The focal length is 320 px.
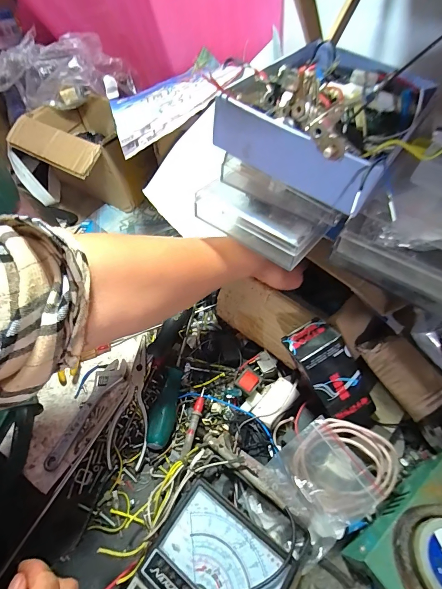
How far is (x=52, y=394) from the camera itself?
1.390 feet

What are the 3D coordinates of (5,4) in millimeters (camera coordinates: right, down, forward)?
(-498, -669, 739)

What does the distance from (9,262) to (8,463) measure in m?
0.294

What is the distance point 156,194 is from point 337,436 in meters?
0.361

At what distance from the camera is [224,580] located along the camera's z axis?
10.82 inches

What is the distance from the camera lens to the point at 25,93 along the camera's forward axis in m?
0.619

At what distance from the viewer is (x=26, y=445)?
1.239ft

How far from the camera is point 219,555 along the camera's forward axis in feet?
0.935

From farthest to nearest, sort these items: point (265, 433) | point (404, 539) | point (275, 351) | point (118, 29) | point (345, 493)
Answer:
point (118, 29) > point (275, 351) > point (265, 433) > point (345, 493) > point (404, 539)

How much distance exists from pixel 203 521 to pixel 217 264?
9.57 inches

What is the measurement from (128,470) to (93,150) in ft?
1.545

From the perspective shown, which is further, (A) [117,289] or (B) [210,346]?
(B) [210,346]

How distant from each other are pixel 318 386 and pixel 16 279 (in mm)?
278

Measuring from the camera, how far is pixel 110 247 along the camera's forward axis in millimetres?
264

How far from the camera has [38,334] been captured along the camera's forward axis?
20.7 cm

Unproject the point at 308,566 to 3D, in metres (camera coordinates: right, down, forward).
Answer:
(0.082, 0.255, 0.301)

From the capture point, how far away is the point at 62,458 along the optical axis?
37.3cm

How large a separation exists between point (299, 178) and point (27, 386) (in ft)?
0.794

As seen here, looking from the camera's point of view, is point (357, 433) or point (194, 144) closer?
point (357, 433)

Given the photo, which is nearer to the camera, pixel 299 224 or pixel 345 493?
pixel 299 224

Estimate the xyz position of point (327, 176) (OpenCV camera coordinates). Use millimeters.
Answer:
(75, -83, 225)

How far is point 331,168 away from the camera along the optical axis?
8.60 inches

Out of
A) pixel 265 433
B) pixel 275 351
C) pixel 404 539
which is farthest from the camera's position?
pixel 275 351
